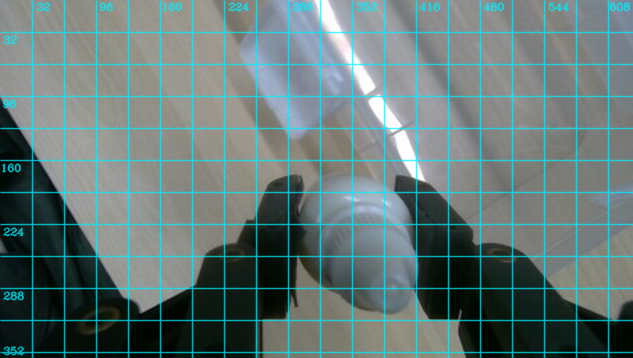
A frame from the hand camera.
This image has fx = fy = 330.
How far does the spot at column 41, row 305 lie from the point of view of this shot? Depth: 33.4 centimeters.
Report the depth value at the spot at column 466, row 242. Estimated at 7.3 centimeters.
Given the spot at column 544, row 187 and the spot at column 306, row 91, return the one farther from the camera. I'd go with the spot at column 544, row 187.
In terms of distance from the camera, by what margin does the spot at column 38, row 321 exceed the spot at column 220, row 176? Around 8.2 centimeters, I think.
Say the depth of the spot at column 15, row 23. Close to 24.6 centimeters.
